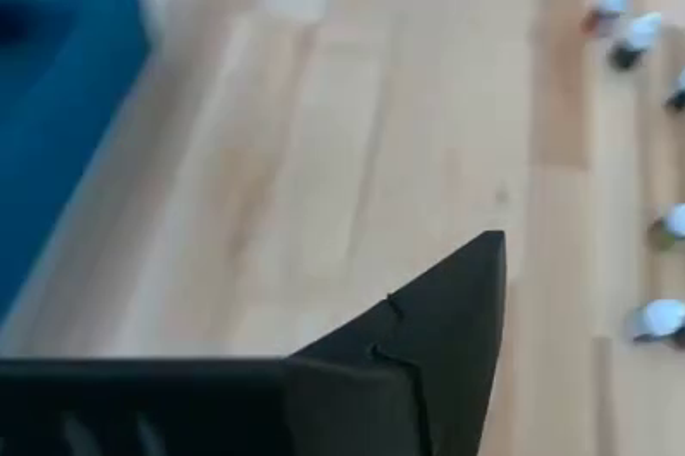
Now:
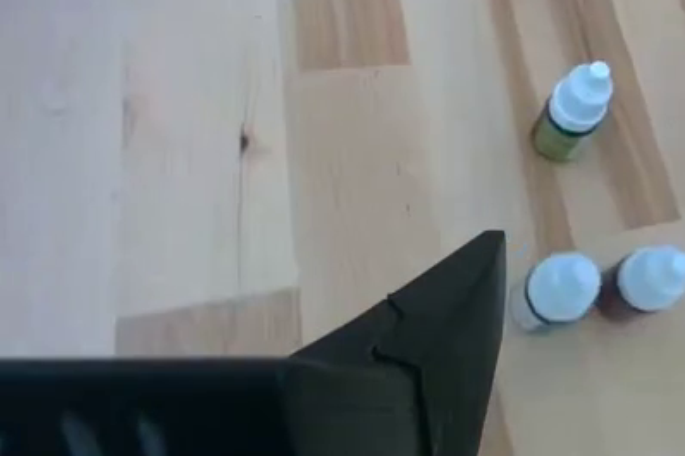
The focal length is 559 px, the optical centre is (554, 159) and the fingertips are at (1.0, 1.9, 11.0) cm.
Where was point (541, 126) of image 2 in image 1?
[656, 228]
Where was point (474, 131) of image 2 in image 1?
[618, 221]
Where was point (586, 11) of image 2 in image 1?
out of view
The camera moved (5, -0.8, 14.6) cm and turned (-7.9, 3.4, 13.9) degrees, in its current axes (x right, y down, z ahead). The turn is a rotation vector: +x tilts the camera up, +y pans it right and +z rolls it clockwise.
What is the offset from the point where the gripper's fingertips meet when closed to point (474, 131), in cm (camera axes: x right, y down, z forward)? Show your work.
Match in image 1: (618, 221)
Lens distortion: small
Corrected for the turn = (618, 221) rotated by (7.9, -3.4, -13.9) degrees = (588, 131)
Disparity in x = 588 - 474 = 114 px
Pixels from centre = 588 - 554 = 34 px
Depth = (focal length × move right - pixels from centre × move ahead) / disparity = (559 × 5 - 34 × 14.6) / 114 = (2795 - 496.4) / 114 = 2298.6 / 114 = 20.2 cm
Right of the camera = (x - centre x) × depth / focal length = (474 - 554) × 20.2 / 559 = -2.9 cm
Down from the camera = (y - centre y) × depth / focal length = (131 - 159) × 20.2 / 559 = -1.0 cm
Offset = (right, down, depth) - fingertips = (-2.9, -1.0, 20.2) - (1.0, 1.9, 11.0) = (-3.9, -2.9, 9.2) cm
Between the fingers? no
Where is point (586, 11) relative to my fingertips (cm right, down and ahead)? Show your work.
Match in image 1: out of view, so can't triangulate
Estimated depth ≈ 23.4 cm
Right of the camera = (x - centre x) × depth / focal length = (586 - 554) × 23.4 / 559 = 1.3 cm
Down from the camera = (y - centre y) × depth / focal length = (11 - 159) × 23.4 / 559 = -6.2 cm
Offset = (right, down, depth) - fingertips = (1.3, -6.2, 23.4) - (1.0, 1.9, 11.0) = (0.3, -8.1, 12.4) cm
Between the fingers? no
